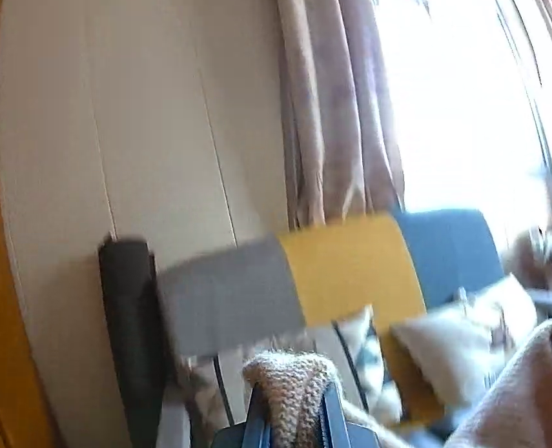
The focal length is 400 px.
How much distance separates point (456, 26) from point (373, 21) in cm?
82.2

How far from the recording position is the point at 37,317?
111.7 centimetres

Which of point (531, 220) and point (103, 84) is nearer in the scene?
point (103, 84)

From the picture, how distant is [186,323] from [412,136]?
1.168m

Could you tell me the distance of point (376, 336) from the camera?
101.9cm

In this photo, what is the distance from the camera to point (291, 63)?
134.8 centimetres

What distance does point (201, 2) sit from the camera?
4.502ft

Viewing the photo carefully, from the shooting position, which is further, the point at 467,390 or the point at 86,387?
the point at 86,387

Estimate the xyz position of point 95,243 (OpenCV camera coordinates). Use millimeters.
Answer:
(-587, 46, 1199)

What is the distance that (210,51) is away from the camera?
1.367m

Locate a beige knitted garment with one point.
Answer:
(510,430)

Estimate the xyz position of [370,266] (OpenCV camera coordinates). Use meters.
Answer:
(0.282, 0.122, 1.153)

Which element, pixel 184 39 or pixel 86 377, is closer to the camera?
pixel 86 377

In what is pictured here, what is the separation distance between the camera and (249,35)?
1402 mm

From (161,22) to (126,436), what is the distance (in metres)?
1.483

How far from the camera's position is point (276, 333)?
103.2 centimetres

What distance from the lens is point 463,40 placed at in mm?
1811

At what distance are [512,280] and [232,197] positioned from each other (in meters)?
0.993
